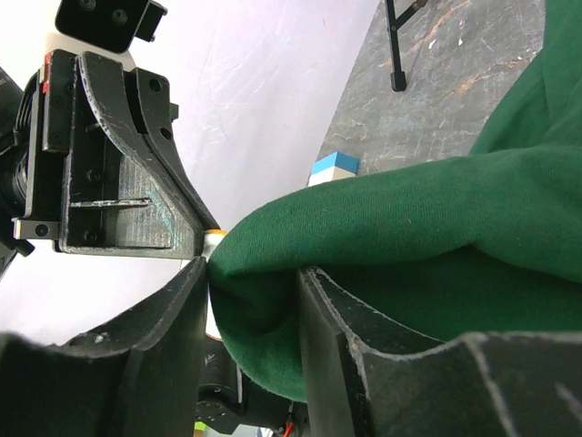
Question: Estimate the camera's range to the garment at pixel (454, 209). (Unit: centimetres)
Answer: The depth is 12.7cm.

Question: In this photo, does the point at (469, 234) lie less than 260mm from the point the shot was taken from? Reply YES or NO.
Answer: YES.

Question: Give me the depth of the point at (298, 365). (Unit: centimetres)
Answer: 13.9cm, roughly.

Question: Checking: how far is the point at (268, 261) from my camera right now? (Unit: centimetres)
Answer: The point at (268, 261) sits about 12.9cm away.

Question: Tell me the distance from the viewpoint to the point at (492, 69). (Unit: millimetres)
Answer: About 343mm.

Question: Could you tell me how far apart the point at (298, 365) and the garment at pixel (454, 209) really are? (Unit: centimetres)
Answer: Approximately 7.3cm.

